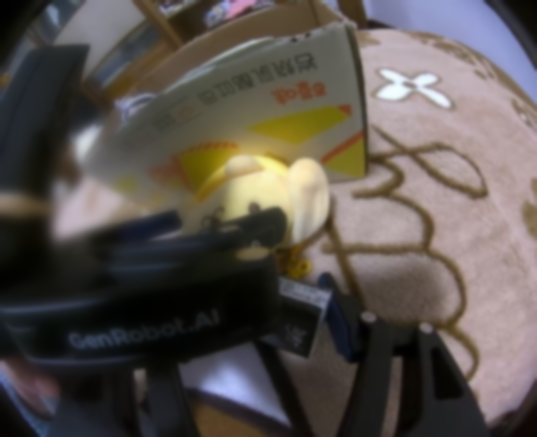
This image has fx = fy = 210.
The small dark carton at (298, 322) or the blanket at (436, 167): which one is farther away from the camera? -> the blanket
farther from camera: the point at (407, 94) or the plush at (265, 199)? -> It would be the point at (407, 94).
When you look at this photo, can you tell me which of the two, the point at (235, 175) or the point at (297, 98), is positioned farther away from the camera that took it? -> That would be the point at (235, 175).
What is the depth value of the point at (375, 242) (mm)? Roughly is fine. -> About 120mm.
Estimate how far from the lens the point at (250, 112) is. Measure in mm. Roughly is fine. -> That's 93mm.
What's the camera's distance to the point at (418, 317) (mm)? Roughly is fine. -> The point at (418, 317) sits about 92mm away.
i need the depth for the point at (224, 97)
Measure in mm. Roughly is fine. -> Approximately 83mm.
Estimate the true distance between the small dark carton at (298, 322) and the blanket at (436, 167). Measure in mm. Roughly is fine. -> About 145mm apart.
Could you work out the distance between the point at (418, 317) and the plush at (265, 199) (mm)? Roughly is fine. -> About 118mm, straight-line.
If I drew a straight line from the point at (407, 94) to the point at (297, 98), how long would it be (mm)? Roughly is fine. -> Roughly 160mm in a straight line.
